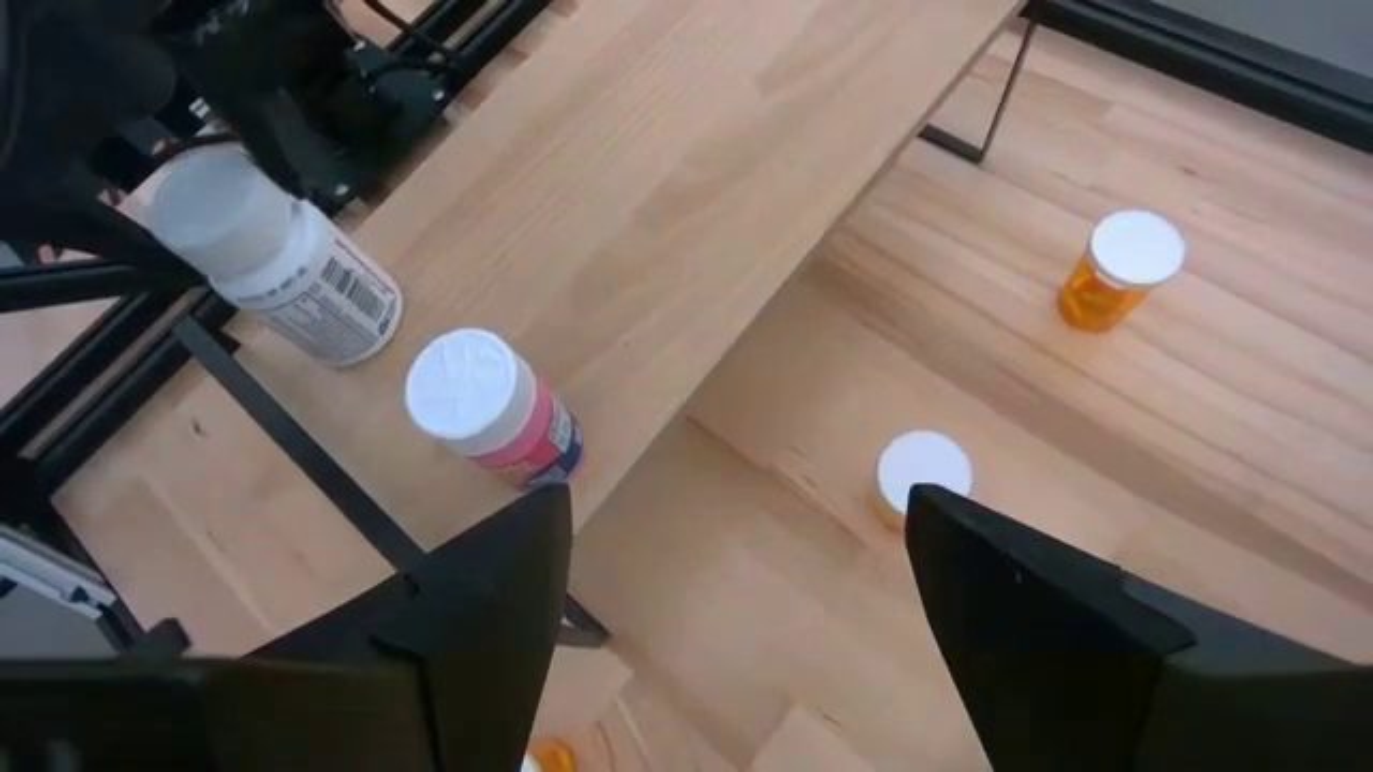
distance from the white-capped bottle near [288, 269] to the orange medicine bottle near [1138, 249] is roughly 40.4 cm
Edge to edge, the white-capped bottle near [288, 269] spans 4.8 cm.
The distance between the lens and the white-capped bottle near [288, 269] is 25.8 cm.
To fit around the orange medicine bottle near [1138, 249], the fingers should spread 4.2 cm.
